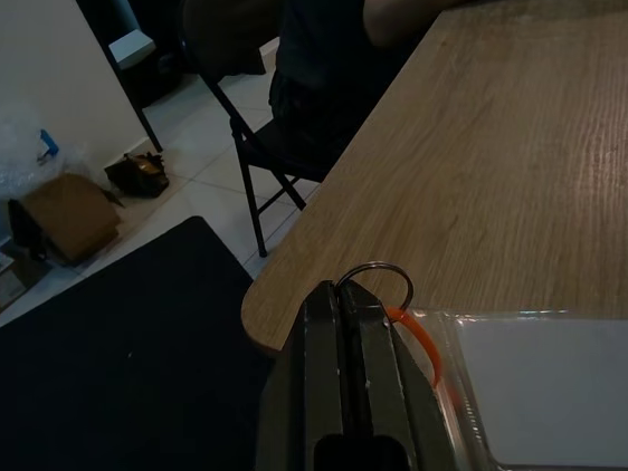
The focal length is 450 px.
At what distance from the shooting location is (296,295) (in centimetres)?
21.0

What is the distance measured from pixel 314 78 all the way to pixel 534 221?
0.622 metres

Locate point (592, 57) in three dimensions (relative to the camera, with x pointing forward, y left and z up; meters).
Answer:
(0.316, -0.190, 0.122)

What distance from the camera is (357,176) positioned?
27.4 centimetres

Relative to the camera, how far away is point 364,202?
0.824 feet

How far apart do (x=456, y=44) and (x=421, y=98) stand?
9.8 centimetres

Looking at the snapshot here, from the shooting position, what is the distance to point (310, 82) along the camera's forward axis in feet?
2.532

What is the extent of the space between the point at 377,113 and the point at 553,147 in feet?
0.405

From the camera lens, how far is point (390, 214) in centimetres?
23.8

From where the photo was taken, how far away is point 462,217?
0.223m

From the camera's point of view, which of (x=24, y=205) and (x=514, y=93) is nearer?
(x=514, y=93)

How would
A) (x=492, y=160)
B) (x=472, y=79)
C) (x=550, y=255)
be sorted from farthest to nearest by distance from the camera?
(x=472, y=79), (x=492, y=160), (x=550, y=255)

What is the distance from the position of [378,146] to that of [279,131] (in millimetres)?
588

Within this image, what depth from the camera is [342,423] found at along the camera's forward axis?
0.216ft

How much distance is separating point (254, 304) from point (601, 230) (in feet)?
0.514

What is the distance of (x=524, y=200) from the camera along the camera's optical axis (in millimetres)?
222

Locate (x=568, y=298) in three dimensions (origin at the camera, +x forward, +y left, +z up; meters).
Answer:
(0.176, -0.098, -0.024)

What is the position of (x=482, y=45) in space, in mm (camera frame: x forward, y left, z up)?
(375, -137, 155)

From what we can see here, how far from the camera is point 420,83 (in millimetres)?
350

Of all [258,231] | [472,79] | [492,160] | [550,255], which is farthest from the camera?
[258,231]

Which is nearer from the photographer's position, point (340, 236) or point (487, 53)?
point (340, 236)

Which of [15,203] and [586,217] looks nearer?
[586,217]

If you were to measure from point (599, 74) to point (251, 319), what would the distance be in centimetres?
27.0
